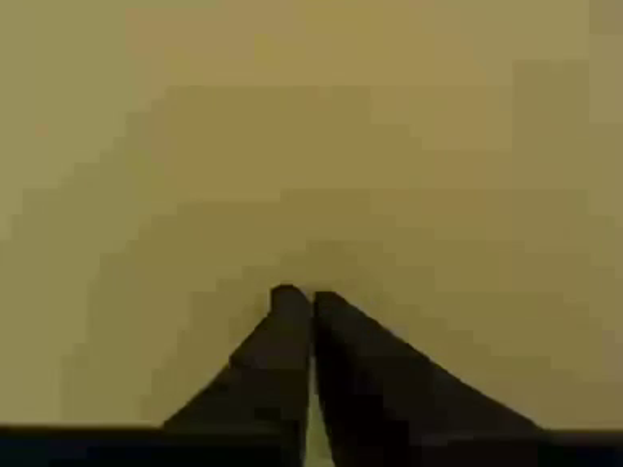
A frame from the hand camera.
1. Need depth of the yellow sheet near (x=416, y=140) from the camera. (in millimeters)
118 millimeters.
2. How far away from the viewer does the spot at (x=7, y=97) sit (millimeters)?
115 millimeters.
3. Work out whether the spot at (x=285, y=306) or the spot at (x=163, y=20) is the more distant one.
The spot at (x=163, y=20).
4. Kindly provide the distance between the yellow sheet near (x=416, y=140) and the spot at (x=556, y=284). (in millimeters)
43 millimeters.
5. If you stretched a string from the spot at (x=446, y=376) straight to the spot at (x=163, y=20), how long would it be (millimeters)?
98 millimeters.
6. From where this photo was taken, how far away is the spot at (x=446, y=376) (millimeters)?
72 millimeters.
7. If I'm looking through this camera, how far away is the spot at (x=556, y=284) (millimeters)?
117 millimeters.
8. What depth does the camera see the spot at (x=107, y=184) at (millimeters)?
114 millimeters.
